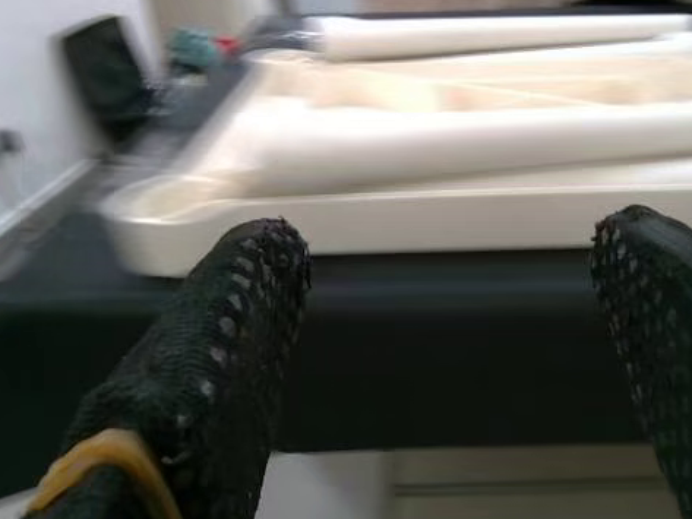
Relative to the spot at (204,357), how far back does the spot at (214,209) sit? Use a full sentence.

The difference in camera distance, the spot at (214,209) minus the spot at (204,357), is 23.9 cm.

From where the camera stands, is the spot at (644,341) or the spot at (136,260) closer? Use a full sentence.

Depth-wise, of the spot at (644,341) and the spot at (136,260), the nearer is the spot at (644,341).

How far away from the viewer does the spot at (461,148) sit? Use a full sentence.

The spot at (461,148) has a depth from the camera of 29.3 cm.

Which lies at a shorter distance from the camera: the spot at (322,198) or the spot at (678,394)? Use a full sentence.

Of the spot at (322,198) and the spot at (678,394), the lower depth value goes to the spot at (678,394).

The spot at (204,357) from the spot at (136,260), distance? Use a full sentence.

distance from the spot at (204,357) to the spot at (136,260) is roughly 26.7 cm

